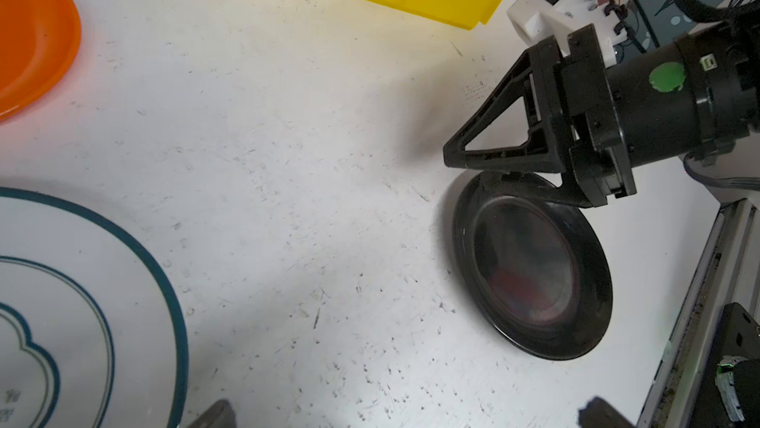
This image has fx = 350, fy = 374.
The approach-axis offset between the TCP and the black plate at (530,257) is 0.19 meters.
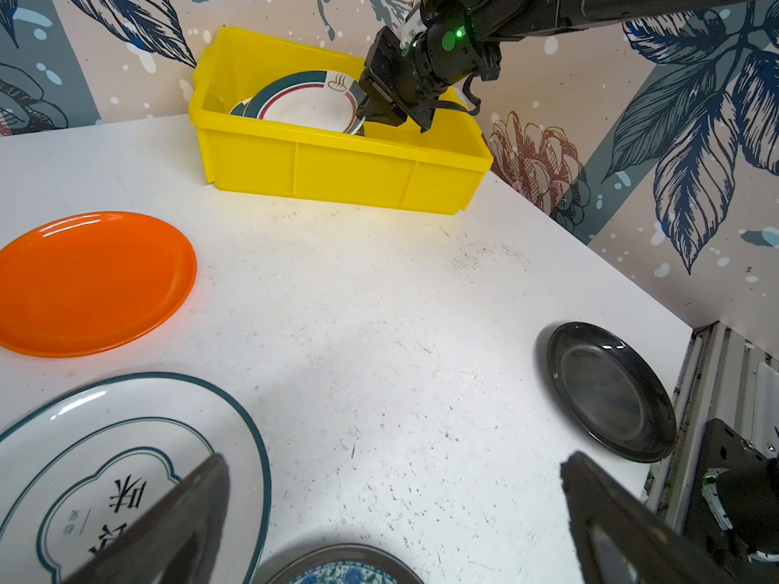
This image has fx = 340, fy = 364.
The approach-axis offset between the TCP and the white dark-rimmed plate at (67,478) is 0.08 meters.
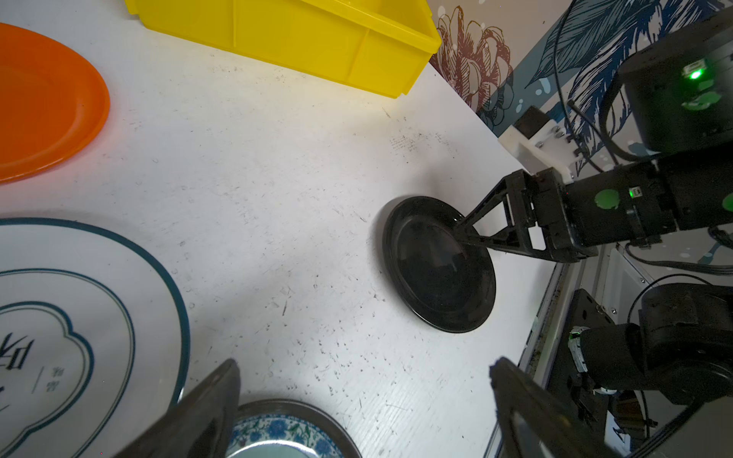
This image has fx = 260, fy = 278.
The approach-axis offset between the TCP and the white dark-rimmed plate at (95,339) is 0.05 meters.
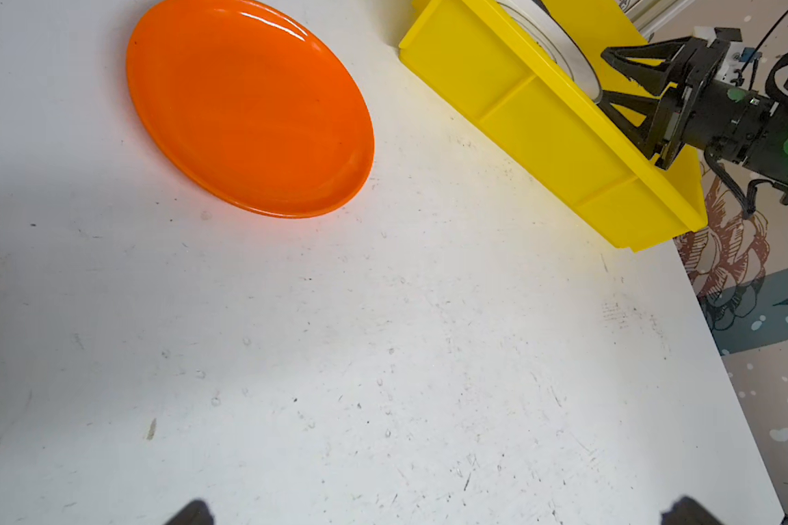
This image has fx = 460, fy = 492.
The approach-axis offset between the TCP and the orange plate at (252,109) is 0.25 meters.
